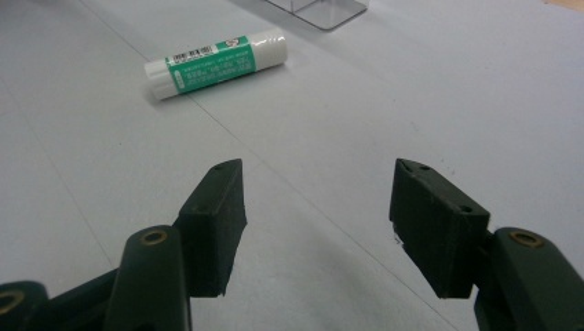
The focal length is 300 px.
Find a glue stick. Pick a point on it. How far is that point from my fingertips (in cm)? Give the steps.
Where the fingertips would meet: pixel (314, 188), depth ~ 11.2 cm
Glue stick: pixel (237, 57), depth ~ 20.4 cm
Forward = object depth - fingertip depth = 20.4 - 11.2 = 9.2 cm
Right of the fingertips ~ -4.5 cm
Down from the fingertips ~ -8.2 cm
Straight-line distance = sqrt(forward**2 + right**2 + down**2) = sqrt(9.2**2 + (-4.5)**2 + (-8.2)**2) = 13.1 cm
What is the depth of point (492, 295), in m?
0.064
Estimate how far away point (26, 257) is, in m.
0.149
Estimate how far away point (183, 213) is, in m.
0.072
